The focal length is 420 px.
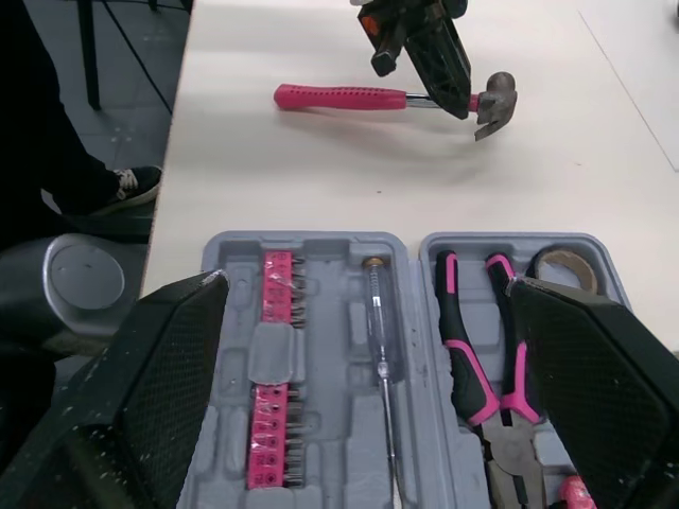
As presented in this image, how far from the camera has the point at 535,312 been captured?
0.091 meters

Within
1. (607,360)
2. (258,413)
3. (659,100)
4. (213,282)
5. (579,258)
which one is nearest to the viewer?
(607,360)

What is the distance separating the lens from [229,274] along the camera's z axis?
248 mm

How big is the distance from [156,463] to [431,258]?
21.0 cm

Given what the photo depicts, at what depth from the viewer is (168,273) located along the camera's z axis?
0.255 meters

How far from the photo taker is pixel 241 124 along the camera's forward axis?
0.319m

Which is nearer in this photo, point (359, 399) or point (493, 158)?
point (359, 399)

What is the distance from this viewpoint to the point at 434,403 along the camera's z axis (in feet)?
0.672

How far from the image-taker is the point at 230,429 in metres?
0.196

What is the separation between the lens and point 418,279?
237 millimetres

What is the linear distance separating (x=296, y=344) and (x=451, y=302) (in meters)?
0.089

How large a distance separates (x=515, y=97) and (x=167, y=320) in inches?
11.87

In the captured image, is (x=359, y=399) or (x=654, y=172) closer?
(x=359, y=399)

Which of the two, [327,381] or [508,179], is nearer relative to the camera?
[327,381]

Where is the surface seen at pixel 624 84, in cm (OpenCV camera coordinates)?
(26.1, -16.1, 37.5)

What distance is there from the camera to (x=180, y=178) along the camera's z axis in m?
0.291

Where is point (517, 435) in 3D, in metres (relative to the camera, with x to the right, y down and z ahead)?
(0.087, 0.087, 0.201)

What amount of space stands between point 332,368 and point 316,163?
15.1 cm

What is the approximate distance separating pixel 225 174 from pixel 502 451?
0.791 feet

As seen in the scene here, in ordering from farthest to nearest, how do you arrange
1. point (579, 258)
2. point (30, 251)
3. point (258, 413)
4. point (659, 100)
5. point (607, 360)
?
1. point (659, 100)
2. point (30, 251)
3. point (579, 258)
4. point (258, 413)
5. point (607, 360)

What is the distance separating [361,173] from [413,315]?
122 mm

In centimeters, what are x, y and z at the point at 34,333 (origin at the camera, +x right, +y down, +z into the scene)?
(-22.0, 5.4, 29.5)

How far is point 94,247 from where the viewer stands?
1.073 ft
